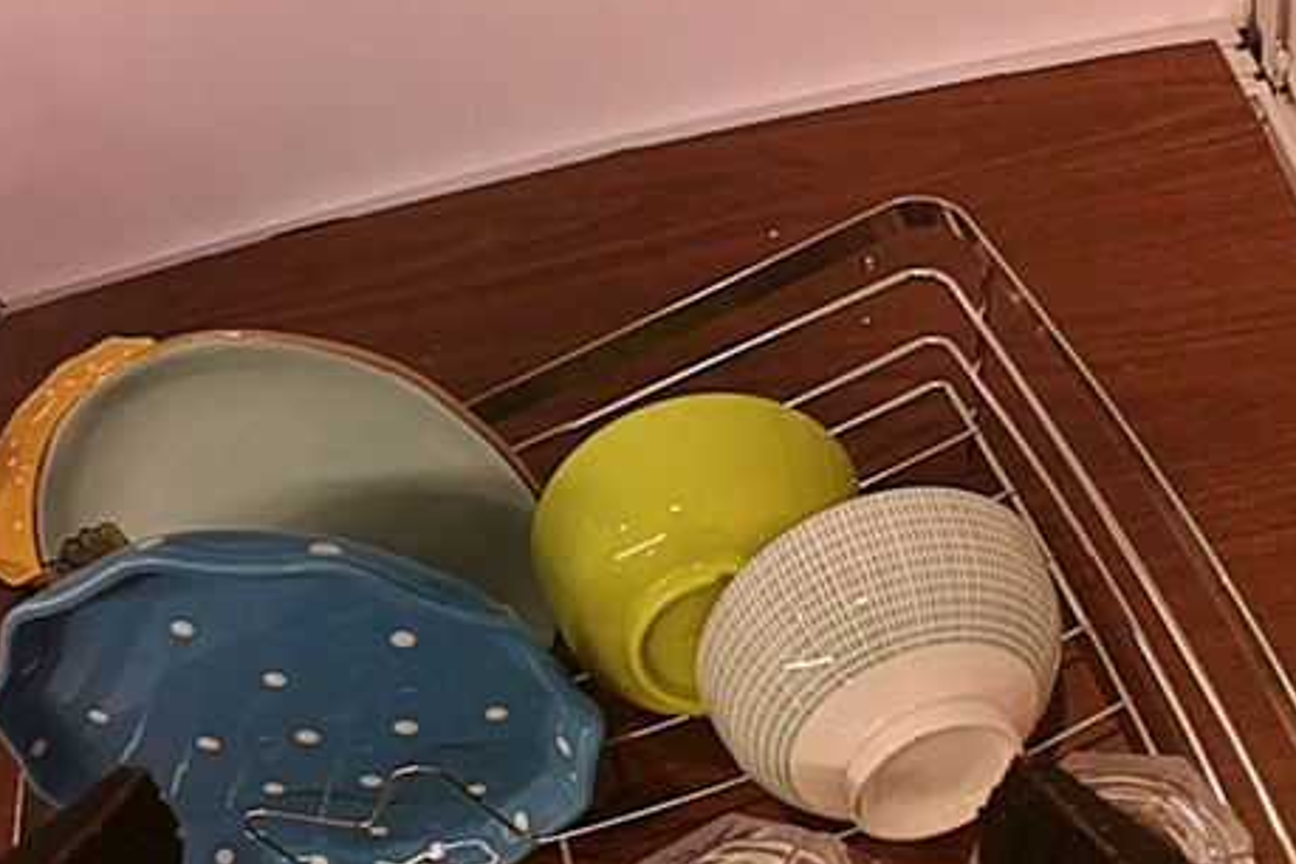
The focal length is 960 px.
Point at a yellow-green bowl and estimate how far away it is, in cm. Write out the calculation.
Position in the image: (681, 487)
Edges: (582, 661), (762, 398)
Size in the image = √((762 − 582)² + (661 − 398)²) = 319 px
Actual size ≈ 9.9 cm
Distance = focal length × actual size / size in the image = 960 × 9.9 / 319 = 29.8 cm
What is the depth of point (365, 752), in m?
0.284
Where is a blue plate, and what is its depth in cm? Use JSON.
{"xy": [275, 670], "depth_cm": 26.1}
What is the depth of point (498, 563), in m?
0.319
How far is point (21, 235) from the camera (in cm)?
83.1
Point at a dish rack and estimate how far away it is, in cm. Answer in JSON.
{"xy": [896, 328], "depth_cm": 41.5}
